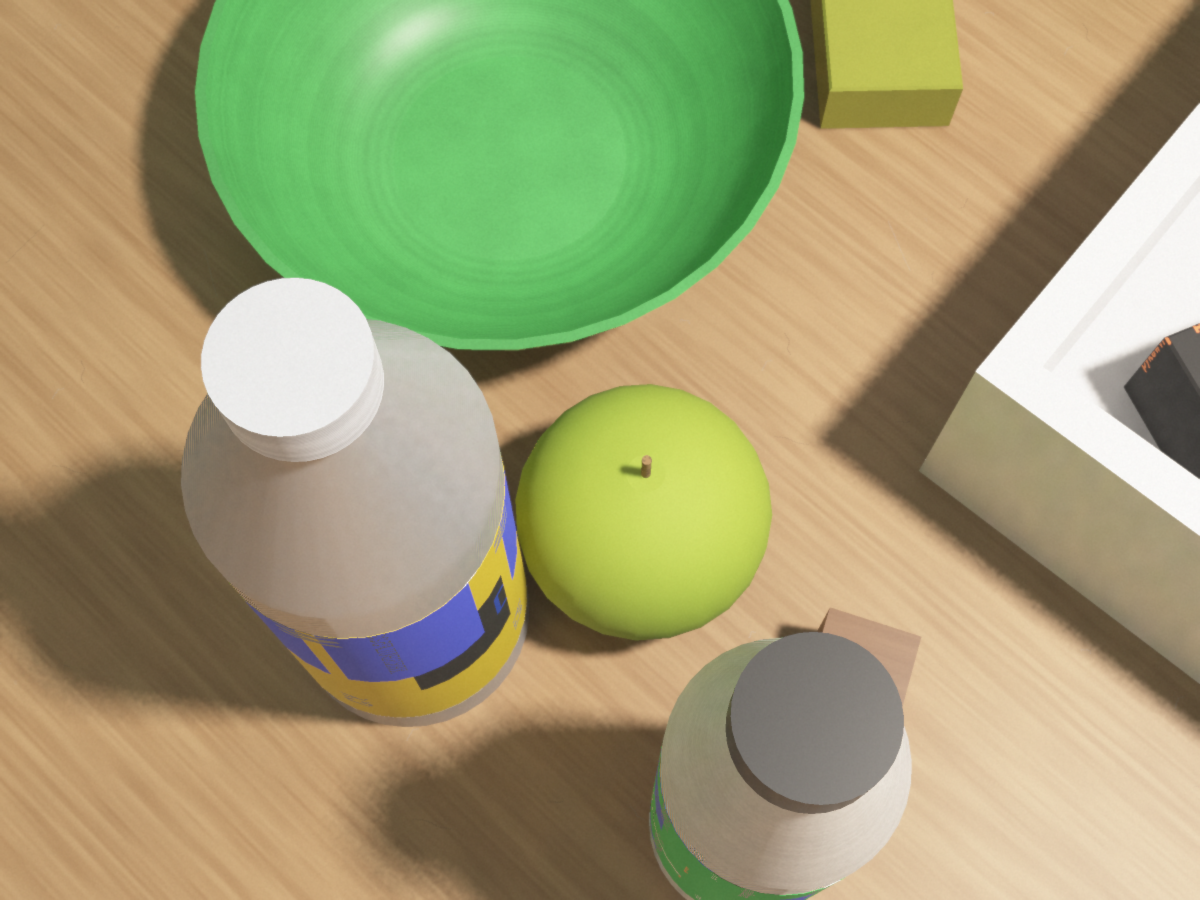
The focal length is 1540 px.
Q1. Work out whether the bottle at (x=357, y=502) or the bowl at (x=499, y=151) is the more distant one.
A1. the bowl

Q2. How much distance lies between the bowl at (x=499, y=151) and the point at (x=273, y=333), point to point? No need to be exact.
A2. 9 in

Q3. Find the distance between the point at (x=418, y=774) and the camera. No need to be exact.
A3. 17 in

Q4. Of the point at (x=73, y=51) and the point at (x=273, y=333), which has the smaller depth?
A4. the point at (x=273, y=333)

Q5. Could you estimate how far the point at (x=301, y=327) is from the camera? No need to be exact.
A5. 11 in

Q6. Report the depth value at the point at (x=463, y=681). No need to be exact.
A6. 16 in

